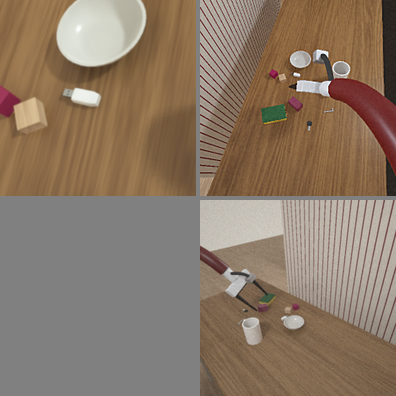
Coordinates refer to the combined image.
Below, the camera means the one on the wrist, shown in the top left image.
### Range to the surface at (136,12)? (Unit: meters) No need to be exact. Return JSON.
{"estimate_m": 0.25}

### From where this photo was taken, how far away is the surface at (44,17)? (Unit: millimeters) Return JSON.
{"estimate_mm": 311}

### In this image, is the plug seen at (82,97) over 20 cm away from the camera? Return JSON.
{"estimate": true}

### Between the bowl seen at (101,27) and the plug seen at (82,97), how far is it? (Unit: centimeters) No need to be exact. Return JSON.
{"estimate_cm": 9}

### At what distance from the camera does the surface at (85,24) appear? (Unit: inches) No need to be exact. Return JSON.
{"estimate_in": 11}

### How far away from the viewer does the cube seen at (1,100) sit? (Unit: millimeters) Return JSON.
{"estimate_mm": 247}

